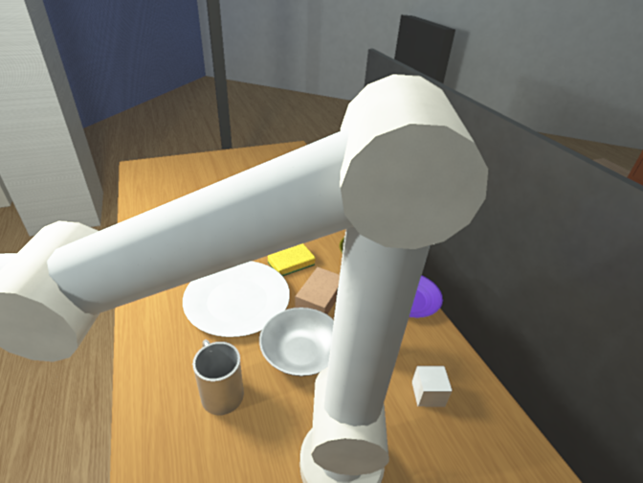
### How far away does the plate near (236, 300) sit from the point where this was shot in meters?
0.874 meters

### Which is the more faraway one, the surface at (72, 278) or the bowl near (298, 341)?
the bowl near (298, 341)

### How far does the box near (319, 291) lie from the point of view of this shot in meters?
0.859 meters

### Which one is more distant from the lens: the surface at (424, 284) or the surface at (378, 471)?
the surface at (424, 284)

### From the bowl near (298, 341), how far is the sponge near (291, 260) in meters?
0.223 meters

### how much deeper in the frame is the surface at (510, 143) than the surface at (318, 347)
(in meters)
0.152 meters

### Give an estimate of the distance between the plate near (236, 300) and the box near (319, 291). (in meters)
0.181 meters

